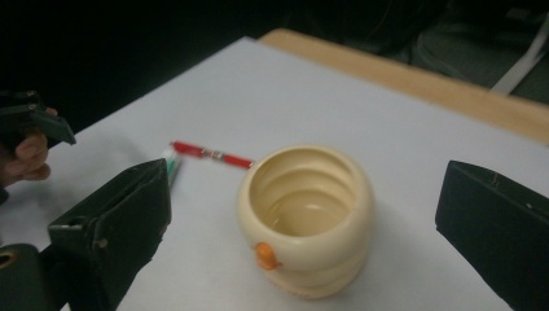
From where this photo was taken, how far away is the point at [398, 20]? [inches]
55.9 inches.

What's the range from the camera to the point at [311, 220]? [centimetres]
28.6 centimetres.

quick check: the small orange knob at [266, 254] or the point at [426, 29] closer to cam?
The small orange knob at [266, 254].

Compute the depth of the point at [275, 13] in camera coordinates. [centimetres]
136.0 centimetres.

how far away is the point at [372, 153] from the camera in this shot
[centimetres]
34.1 centimetres.

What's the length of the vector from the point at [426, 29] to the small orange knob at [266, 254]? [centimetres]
198.3 centimetres.

